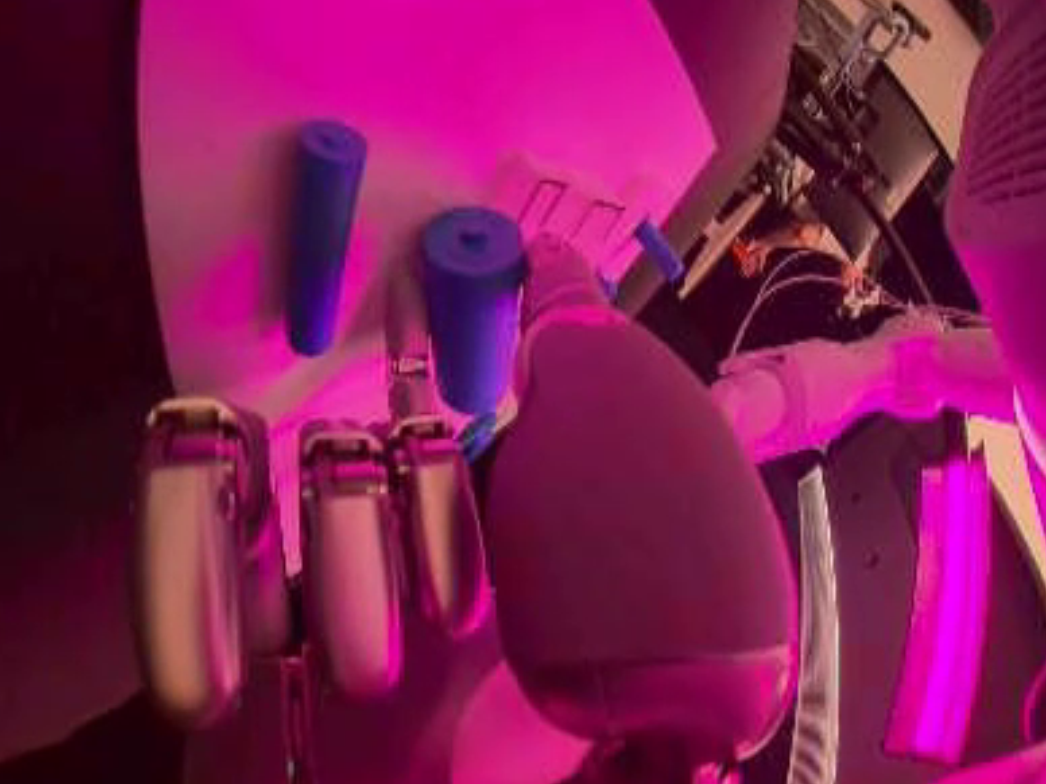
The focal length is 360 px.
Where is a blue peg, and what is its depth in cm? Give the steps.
Position in the image: (324, 230)
Edges: (312, 357), (332, 121)
Span in pixels = sqrt((332 - 312)^2 + (357 - 121)^2) = 237 px
Physical span: about 5.3 cm
Depth = focal length * physical span / span in pixels = 360 * 5.3 / 237 = 8.1 cm
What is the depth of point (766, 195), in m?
1.13
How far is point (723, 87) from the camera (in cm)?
19.9
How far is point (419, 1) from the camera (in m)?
0.06
